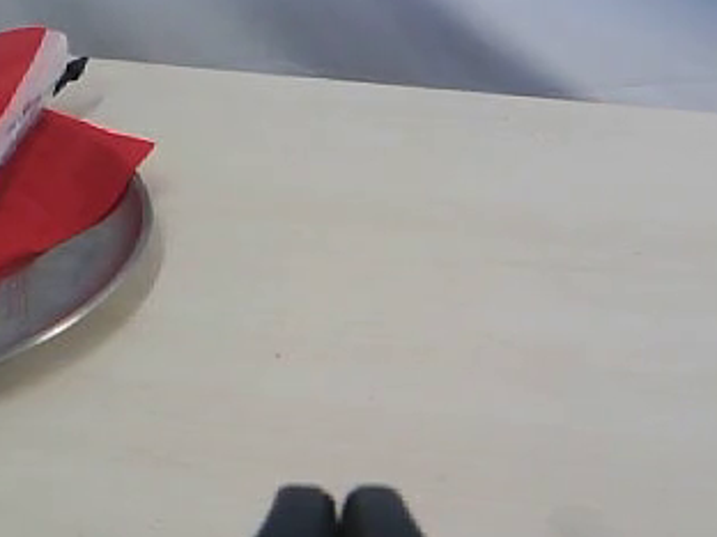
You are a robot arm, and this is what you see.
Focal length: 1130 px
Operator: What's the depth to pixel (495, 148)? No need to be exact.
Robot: 62cm from the camera.
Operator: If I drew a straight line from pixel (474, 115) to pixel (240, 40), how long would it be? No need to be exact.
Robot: About 24cm apart.
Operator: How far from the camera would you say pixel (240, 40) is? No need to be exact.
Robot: The depth is 82cm.
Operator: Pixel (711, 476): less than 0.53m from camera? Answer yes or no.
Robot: yes
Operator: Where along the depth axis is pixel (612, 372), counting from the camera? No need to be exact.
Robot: About 45cm from the camera.
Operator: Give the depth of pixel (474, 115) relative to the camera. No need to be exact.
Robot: 65cm, roughly.
